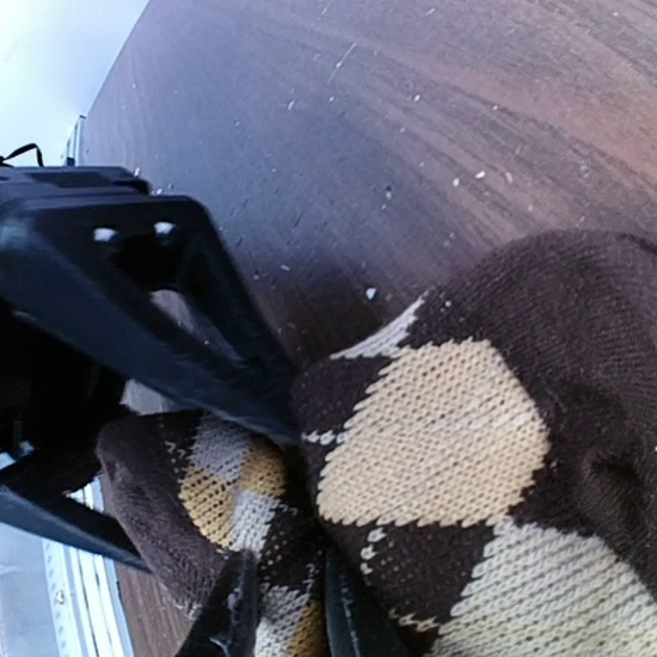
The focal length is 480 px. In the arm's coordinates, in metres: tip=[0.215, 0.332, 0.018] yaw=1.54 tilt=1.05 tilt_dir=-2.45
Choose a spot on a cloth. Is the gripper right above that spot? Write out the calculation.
Cloth: pixel (511, 459)
Spot straight below the gripper: (354, 558)
Offset right in the image ≈ 0.049 m
Offset up in the image ≈ 0.024 m
Image right, in the arm's axes = (cos(yaw), sin(yaw)) = (cos(1.54), sin(1.54)) = (0.031, 1.000)
Image up, in the arm's axes = (-sin(yaw), cos(yaw)) = (-1.000, 0.031)
Move = offset right × image right + offset up × image up = 0.049 × (0.031, 1.000) + 0.024 × (-1.000, 0.031) = (-0.022, 0.050) m
Goal = tip + move = (0.215, 0.332) + (-0.022, 0.050) = (0.193, 0.382) m
Length of the move = √((-0.022)² + 0.050²) = 0.055 m
Lined up (within 0.02 m)? 0.055 ≥ 0.02, so no
